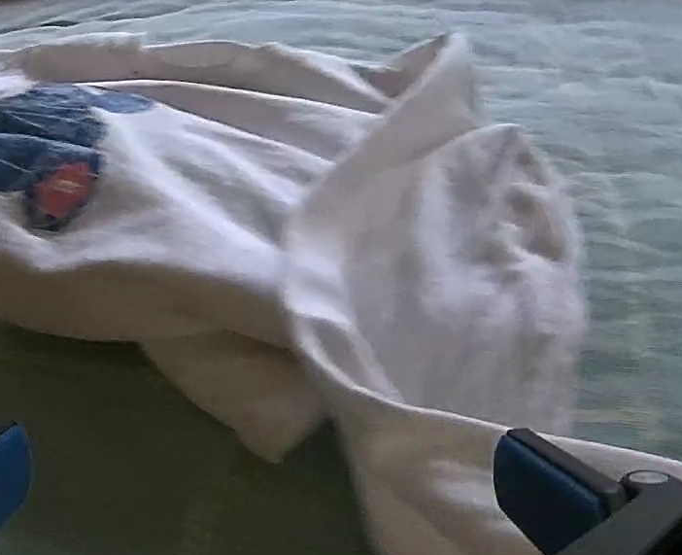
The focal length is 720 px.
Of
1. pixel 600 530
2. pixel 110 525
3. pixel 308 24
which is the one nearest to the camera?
pixel 600 530

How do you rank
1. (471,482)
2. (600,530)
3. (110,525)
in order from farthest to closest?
(110,525) → (471,482) → (600,530)

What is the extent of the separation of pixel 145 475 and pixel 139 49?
30.8 cm

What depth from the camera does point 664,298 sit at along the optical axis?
298 millimetres

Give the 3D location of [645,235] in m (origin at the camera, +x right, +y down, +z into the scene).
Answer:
(0.149, -0.020, 0.333)

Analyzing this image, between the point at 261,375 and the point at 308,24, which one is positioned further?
the point at 308,24

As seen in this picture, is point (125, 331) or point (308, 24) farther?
point (308, 24)

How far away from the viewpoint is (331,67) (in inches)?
15.97

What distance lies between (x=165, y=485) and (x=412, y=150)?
175 mm

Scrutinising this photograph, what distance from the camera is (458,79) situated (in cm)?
35.2

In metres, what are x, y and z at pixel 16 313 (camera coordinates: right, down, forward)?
(-0.122, 0.014, 0.254)

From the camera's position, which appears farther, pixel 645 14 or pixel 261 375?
pixel 645 14

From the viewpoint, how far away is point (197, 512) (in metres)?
0.23

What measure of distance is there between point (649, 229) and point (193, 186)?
218 mm

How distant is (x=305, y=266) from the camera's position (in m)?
0.23

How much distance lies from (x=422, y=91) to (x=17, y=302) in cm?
20.1

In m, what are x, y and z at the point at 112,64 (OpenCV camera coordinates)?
(-0.150, -0.142, 0.451)

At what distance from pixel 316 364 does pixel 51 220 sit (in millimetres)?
134

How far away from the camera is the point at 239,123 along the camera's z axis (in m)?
0.37

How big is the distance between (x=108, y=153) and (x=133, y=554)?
16.0 cm

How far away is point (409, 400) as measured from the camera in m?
0.22

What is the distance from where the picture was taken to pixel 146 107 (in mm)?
325

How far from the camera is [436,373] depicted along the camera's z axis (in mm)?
225
